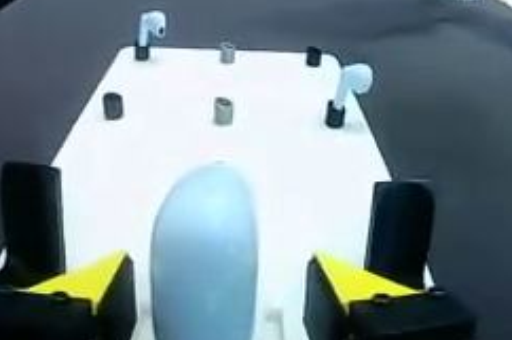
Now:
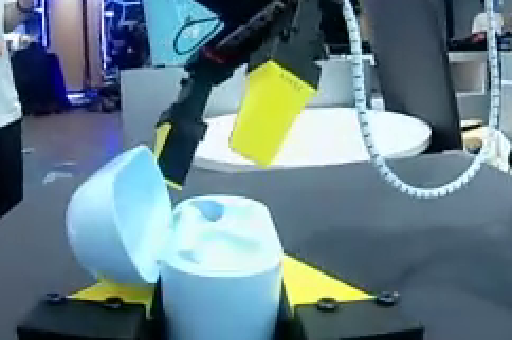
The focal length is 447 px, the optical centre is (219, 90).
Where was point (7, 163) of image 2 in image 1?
out of view
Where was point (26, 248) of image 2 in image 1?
[37, 21]
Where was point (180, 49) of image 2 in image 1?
out of view
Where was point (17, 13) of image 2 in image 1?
out of view
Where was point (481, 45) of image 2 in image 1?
out of view
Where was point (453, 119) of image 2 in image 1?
out of view
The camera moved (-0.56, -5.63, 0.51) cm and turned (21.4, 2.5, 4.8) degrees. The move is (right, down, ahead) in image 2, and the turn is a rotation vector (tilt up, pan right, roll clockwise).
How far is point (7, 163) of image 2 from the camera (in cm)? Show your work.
Same point in image 1: out of view, so can't triangulate
Depth: about 113.2 cm
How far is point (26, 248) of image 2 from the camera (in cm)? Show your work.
Same point in image 1: (37, 21)
Lens distortion: too large to triangulate
Depth: about 40.0 cm
